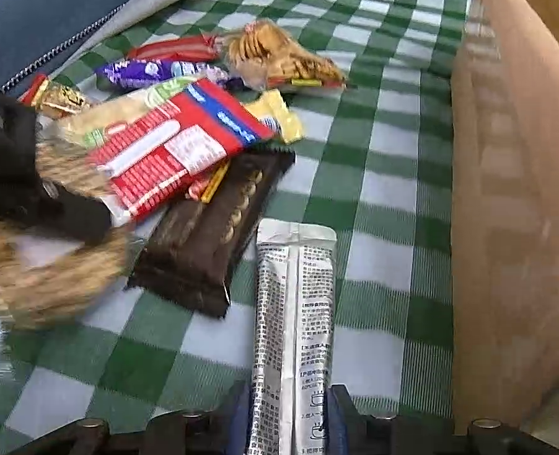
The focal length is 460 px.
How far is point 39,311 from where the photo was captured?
16.8cm

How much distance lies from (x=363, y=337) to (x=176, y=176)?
4.89 inches

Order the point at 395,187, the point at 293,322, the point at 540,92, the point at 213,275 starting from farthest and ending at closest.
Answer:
the point at 395,187 → the point at 213,275 → the point at 293,322 → the point at 540,92

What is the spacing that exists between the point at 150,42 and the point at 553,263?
0.429 meters

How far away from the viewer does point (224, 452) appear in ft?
0.275

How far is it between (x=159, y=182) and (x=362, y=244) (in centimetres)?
11.0

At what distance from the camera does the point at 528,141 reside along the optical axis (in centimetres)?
13.8

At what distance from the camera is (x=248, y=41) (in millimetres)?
351

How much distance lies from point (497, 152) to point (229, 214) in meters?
0.129

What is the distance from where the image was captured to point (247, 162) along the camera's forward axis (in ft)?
0.855

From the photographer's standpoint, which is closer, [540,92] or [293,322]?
[540,92]

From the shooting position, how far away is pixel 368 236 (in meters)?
0.244

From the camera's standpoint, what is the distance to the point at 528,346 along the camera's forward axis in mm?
114

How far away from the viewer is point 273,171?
261 mm

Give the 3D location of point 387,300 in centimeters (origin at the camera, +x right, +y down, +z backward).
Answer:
(5.1, 3.4, -21.4)

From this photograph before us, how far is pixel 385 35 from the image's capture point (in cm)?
42.8

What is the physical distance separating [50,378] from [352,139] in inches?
9.31

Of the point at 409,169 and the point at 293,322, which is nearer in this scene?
the point at 293,322

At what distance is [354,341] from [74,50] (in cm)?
36.8

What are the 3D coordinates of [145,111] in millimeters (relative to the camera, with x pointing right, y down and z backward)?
(-83, -74, -276)

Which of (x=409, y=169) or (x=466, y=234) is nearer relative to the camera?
(x=466, y=234)

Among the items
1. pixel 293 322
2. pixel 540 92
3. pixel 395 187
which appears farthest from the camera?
pixel 395 187

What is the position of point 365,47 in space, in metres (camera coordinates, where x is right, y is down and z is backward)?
(0.080, -0.173, -0.413)
